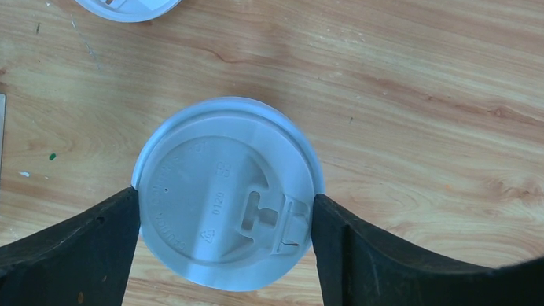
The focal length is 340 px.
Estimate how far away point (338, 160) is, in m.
0.251
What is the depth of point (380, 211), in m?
0.262
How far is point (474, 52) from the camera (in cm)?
23.7
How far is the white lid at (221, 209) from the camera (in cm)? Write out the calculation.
Physical size ≈ 8.4 cm
Edges: (203, 284), (249, 99)
Size in pixels = √((249 − 203)² + (284 − 99)²) = 191 px
Depth = focal length × physical size ÷ size in pixels = 340 × 8.4 ÷ 191 = 15.0 cm
